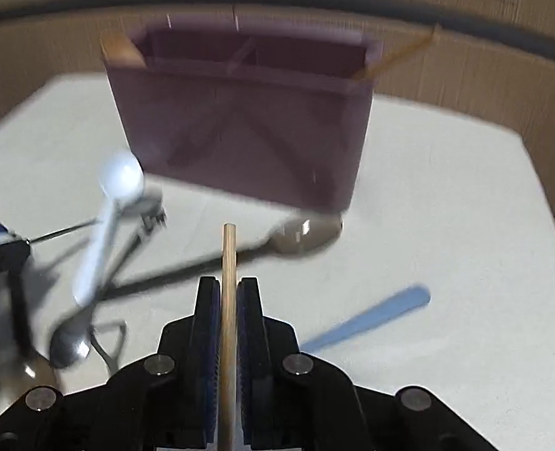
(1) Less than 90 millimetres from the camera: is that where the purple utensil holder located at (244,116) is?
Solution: no
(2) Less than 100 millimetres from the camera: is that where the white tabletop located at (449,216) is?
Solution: no
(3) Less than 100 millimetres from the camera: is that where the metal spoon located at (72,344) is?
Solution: no
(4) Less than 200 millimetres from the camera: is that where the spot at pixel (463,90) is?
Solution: no
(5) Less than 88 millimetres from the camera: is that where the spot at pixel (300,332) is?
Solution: no
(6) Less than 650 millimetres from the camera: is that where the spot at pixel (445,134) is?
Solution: yes
